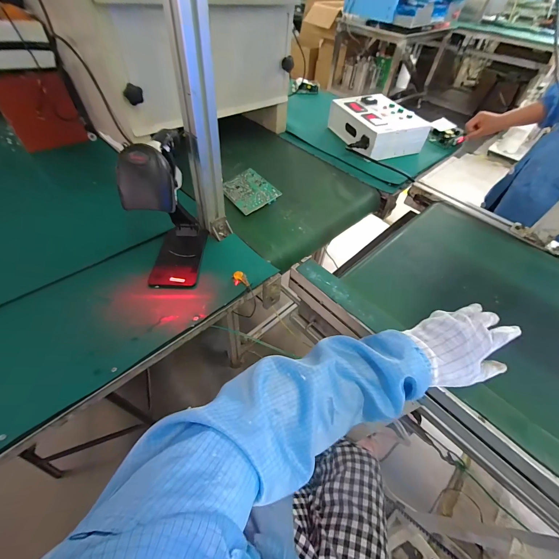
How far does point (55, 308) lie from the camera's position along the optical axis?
17.83 inches

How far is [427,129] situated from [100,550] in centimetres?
98.1

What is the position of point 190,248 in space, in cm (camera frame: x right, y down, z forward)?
(-17.6, -6.1, 52.7)

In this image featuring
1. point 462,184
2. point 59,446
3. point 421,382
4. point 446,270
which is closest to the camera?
point 421,382

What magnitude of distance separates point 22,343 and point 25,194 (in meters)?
0.35

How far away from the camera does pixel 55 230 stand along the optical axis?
2.146 ft

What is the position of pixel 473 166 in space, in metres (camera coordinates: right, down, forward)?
(1.541, -0.897, 2.131)

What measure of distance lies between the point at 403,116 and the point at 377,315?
2.240 ft

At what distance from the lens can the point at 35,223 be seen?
589 millimetres

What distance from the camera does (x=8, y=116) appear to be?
678mm

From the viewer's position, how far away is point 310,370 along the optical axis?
0.987ft

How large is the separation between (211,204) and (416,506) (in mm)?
1141

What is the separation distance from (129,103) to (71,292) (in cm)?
39.5

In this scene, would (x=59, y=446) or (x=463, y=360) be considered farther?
(x=59, y=446)

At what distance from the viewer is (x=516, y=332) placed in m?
0.36

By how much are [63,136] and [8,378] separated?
0.69 meters

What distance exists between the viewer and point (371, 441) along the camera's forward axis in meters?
0.88

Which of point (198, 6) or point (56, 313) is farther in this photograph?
point (56, 313)

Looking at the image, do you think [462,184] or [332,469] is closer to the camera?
[332,469]

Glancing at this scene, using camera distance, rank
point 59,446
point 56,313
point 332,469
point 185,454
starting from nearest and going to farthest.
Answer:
point 185,454, point 56,313, point 332,469, point 59,446

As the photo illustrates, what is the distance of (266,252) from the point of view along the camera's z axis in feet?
1.75

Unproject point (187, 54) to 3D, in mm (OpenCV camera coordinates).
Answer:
(-119, -288, 344)

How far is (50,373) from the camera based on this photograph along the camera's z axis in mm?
468
